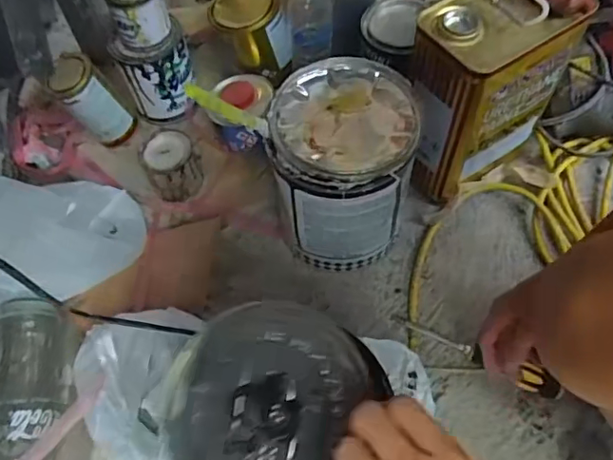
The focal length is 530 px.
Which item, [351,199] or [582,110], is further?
[582,110]

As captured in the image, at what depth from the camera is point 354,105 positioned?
21.89 inches

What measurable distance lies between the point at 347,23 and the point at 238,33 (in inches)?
6.11

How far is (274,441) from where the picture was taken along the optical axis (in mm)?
368

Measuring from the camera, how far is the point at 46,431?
56.4 centimetres

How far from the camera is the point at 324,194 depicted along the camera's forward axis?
1.714ft

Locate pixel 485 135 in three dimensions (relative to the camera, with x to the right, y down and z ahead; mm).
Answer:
(205, -109, 619)

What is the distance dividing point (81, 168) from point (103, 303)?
0.220 m

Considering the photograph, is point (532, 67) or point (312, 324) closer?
point (312, 324)

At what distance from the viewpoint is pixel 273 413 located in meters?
0.374

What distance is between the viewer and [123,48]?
717 millimetres

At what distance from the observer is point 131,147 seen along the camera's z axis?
0.808 meters

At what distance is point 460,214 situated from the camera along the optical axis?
709mm

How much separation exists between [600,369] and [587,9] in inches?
16.03

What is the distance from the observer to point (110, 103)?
740 millimetres

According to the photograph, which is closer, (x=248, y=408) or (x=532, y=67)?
(x=248, y=408)

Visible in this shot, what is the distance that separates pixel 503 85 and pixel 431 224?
0.219m

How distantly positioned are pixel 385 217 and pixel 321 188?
93mm

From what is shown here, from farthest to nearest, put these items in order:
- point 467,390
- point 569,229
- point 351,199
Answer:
point 569,229 → point 467,390 → point 351,199

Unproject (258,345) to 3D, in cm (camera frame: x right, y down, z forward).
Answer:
(-3.5, 8.4, 38.6)

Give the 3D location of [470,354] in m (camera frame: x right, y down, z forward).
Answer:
(0.187, 0.142, 0.616)

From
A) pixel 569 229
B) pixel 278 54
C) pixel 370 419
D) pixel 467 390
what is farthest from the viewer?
pixel 278 54

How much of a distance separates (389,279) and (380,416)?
381 millimetres
